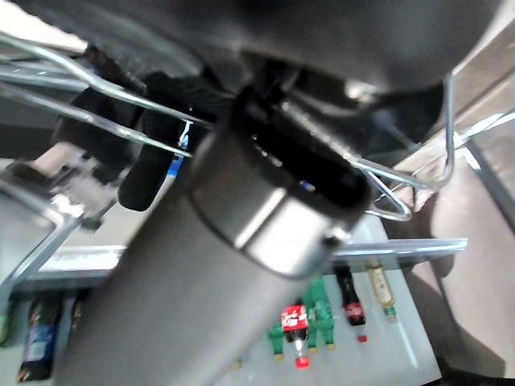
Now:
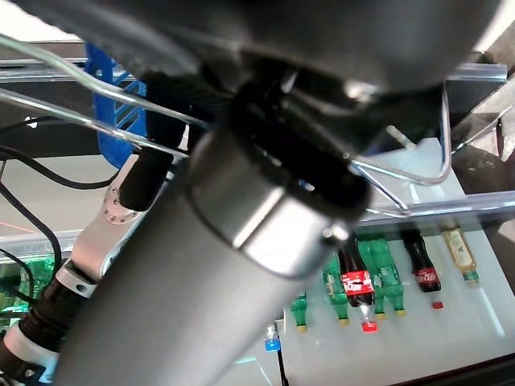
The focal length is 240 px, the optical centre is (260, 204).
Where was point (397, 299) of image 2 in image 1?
[329, 333]
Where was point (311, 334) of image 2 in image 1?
[245, 369]
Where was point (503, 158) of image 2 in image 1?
[415, 209]
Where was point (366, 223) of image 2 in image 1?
hidden
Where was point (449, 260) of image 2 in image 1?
[373, 295]
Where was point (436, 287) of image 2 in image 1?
[361, 321]
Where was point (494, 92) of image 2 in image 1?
[411, 155]
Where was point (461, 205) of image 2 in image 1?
[383, 248]
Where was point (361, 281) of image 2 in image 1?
[297, 316]
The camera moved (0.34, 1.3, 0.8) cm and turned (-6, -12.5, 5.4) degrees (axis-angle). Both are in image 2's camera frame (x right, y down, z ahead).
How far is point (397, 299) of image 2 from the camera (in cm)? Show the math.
In image 1: (329, 333)
Lens distortion: small
With the camera's turn undone = (329, 333) rotated by (6, 12.5, -5.4) degrees = (397, 303)
Disparity in y = 303 - 299 = 4 px, too small to triangulate
Depth by eye: about 67.3 cm
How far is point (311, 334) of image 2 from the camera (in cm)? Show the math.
In image 1: (245, 369)
Lens distortion: small
With the camera's turn undone = (245, 369) rotated by (6, 12.5, -5.4) degrees = (311, 335)
Disparity in y = 335 - 334 = 1 px, too small to triangulate
Depth by eye: about 66.6 cm
